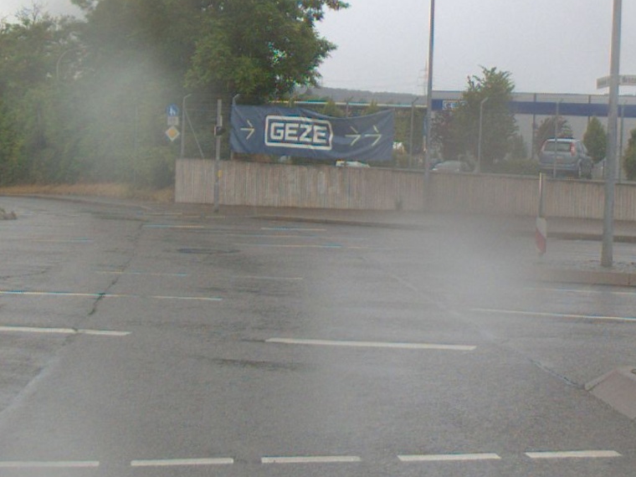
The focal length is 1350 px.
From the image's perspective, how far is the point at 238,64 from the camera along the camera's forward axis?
48.0 metres

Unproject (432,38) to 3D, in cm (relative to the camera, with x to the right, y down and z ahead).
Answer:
(331, -557, 3908)

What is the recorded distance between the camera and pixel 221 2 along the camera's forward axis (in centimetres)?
5347

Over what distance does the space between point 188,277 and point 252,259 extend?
375 centimetres

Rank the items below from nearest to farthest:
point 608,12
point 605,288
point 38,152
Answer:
point 605,288 → point 608,12 → point 38,152

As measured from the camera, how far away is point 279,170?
1720 inches

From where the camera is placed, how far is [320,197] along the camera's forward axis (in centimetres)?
4259

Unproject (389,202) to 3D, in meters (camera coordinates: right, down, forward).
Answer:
(2.16, -1.02, 40.73)

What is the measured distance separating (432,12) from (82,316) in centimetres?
2718

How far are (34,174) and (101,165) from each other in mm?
13609

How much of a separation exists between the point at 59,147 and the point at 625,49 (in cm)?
5674

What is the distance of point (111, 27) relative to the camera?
5636 cm

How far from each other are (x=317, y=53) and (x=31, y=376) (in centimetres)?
3996

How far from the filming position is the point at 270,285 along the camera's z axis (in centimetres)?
1696

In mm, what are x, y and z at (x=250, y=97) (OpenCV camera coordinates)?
(-2494, -4940, 49499)

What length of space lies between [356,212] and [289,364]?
2921 cm

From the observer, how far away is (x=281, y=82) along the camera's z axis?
50314 mm

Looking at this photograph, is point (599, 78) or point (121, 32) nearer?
point (599, 78)

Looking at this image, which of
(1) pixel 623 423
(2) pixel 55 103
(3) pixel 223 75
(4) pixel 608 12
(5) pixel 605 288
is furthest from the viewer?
(2) pixel 55 103

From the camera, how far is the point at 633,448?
7.40 meters

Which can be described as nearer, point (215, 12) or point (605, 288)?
point (605, 288)

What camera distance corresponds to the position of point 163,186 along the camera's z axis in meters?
53.3

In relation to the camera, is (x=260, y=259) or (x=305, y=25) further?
(x=305, y=25)
